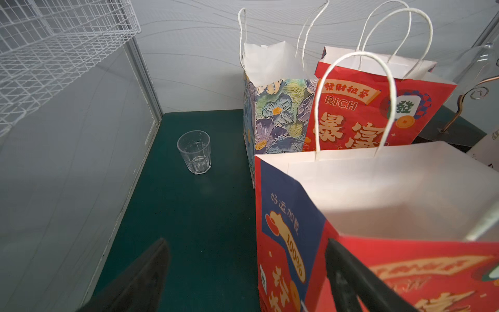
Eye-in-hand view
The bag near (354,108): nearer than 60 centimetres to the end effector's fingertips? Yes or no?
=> Yes.
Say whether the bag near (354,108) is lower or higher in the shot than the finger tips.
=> Higher.
